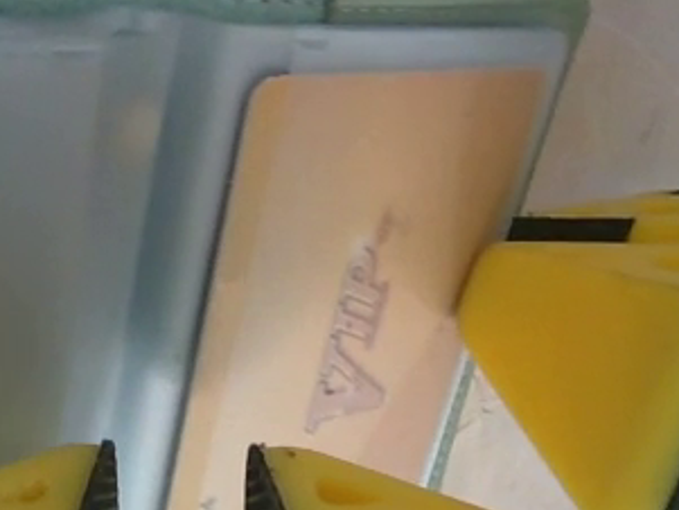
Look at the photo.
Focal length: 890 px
Now determine: point <192, 391> or point <610, 98>, which is farther from the camera?
[a] point <192, 391>
[b] point <610, 98>
-> [b]
Please determine whether point <472, 420> is closer to the camera than point <637, 310>.
[a] Yes
[b] No
-> [b]
When you look at this picture and think about how far things are from the camera, which would you say is nearer, point <334, 438> or point <350, 502>?
[a] point <350, 502>
[b] point <334, 438>
-> [a]
Report the depth value at point <357, 89>.
[a] 0.201 m
[b] 0.103 m
-> [b]
How far would I have to move to get from point <334, 438> to point <472, 420> in a straight line?
[a] 0.124 m
[b] 0.012 m
[c] 0.026 m
[d] 0.057 m
-> [d]
